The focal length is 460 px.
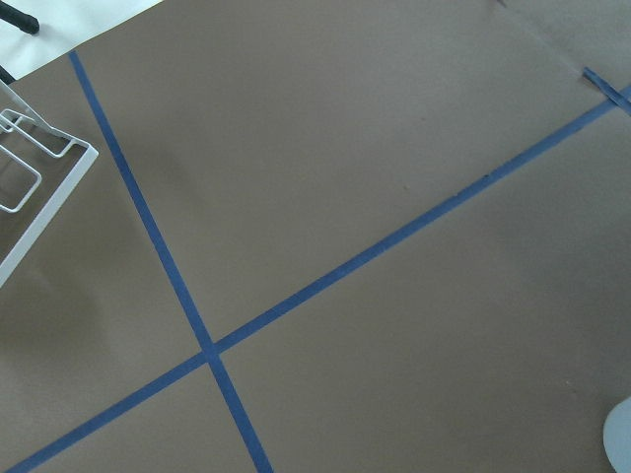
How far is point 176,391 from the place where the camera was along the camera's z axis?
1.149 ft

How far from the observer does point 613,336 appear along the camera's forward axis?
0.32 metres

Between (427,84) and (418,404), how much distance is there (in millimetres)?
284

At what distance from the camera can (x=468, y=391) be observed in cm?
31.9

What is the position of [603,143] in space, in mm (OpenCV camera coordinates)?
(237, -79, 377)

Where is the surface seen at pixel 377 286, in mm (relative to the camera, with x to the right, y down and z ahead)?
(48, 37, 359)

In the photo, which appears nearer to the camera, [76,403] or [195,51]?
[76,403]

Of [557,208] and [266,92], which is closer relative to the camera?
[557,208]

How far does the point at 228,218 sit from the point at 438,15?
293 mm

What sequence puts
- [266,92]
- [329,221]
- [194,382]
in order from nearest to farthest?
[194,382]
[329,221]
[266,92]

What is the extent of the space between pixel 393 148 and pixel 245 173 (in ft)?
0.45

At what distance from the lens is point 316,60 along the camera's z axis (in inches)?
18.11

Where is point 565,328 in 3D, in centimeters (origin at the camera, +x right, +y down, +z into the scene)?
(17.7, 6.4, 32.5)

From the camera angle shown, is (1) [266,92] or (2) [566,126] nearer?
(2) [566,126]

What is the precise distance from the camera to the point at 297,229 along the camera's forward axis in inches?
15.32

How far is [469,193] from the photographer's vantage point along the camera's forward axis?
0.38 meters

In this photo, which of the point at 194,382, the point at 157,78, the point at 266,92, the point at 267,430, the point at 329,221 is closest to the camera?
the point at 267,430

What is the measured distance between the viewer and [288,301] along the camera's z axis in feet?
1.20

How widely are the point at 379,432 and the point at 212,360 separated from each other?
0.14m

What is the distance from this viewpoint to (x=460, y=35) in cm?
44.5

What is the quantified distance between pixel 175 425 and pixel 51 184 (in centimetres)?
26.5

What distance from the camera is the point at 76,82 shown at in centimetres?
50.1

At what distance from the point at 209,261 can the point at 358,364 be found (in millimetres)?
151
